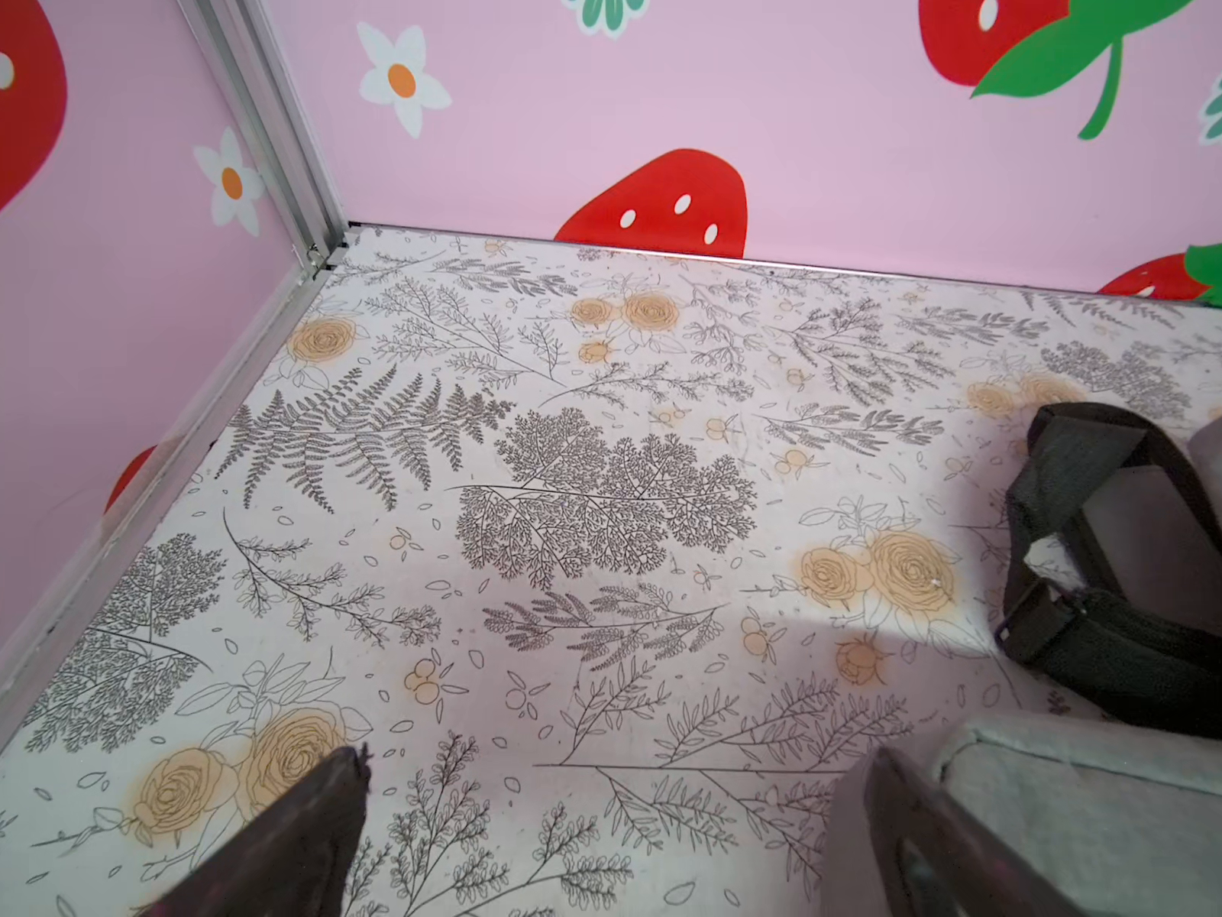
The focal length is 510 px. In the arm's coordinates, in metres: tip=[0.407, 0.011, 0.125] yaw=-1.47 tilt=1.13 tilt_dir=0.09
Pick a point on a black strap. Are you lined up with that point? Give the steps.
Black strap: at (1162, 673)
Going straight down, the gripper lands at: (624, 823)
Gap right in the image ≈ 0.199 m
Gap up in the image ≈ 0.039 m
Image right, in the arm's axes = (cos(yaw), sin(yaw)) = (cos(-1.47), sin(-1.47)) = (0.101, -0.995)
Image up, in the arm's axes = (-sin(yaw), cos(yaw)) = (0.995, 0.101)
Move = gap right × image right + gap up × image up = 0.199 × (0.101, -0.995) + 0.039 × (0.995, 0.101) = (0.059, -0.194) m
New position = tip + move = (0.407, 0.011) + (0.059, -0.194) = (0.466, -0.183) m
Length of the move = √(0.059² + (-0.194)²) = 0.203 m
Lined up (within 0.02 m)? 0.203 ≥ 0.02, so no
